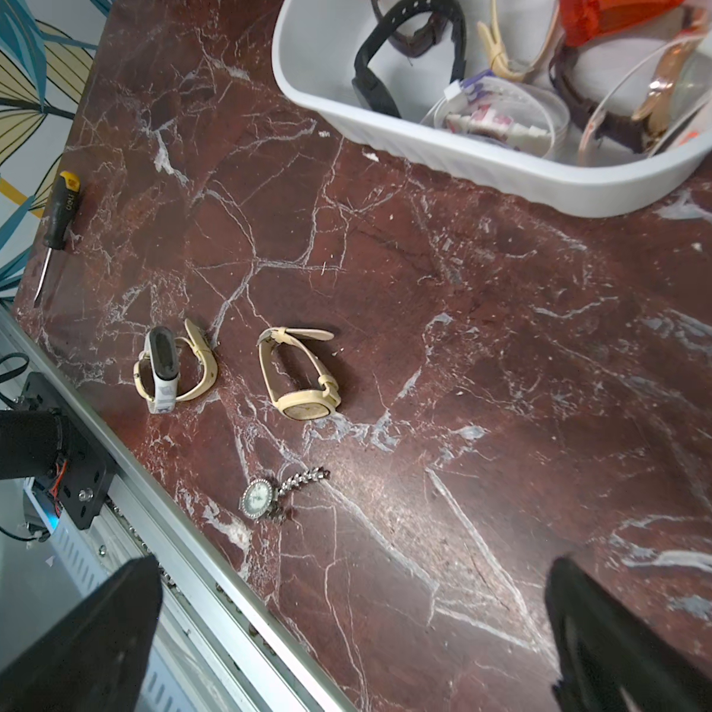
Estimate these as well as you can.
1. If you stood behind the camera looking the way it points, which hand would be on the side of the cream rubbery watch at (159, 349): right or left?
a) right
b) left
b) left
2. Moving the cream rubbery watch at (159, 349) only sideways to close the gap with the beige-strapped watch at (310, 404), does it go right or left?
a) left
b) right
b) right
